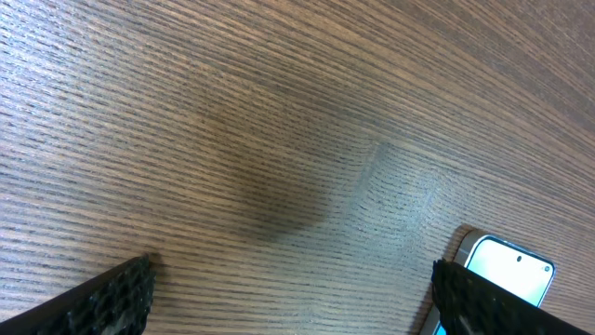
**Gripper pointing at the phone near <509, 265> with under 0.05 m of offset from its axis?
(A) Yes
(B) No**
B

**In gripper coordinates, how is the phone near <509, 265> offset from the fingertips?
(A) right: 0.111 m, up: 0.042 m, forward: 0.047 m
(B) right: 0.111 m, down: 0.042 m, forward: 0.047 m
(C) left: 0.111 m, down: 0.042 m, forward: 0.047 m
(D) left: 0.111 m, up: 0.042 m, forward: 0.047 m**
B

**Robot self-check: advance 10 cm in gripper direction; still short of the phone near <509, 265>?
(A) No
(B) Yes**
A

